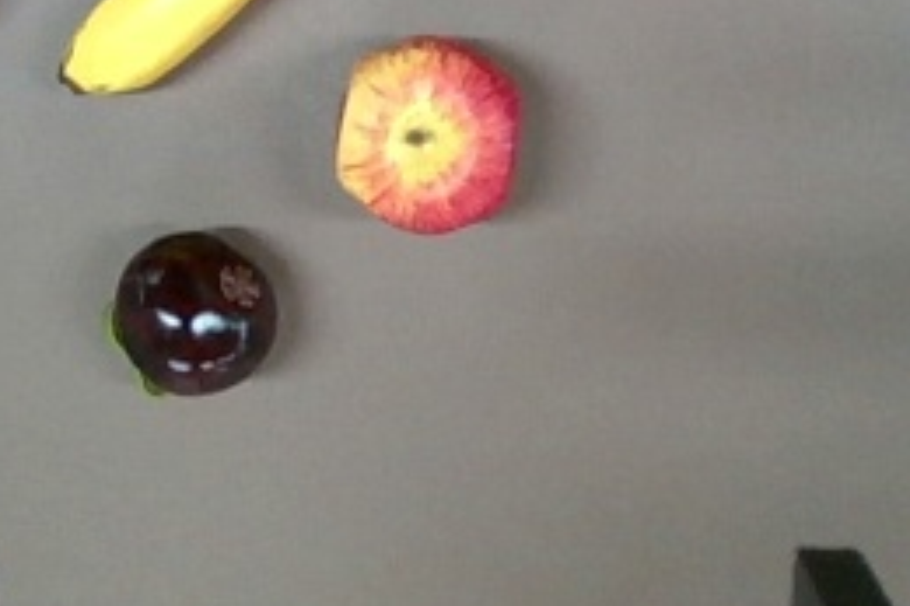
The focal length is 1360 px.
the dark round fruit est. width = 2.4 in
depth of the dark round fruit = 19.3 in
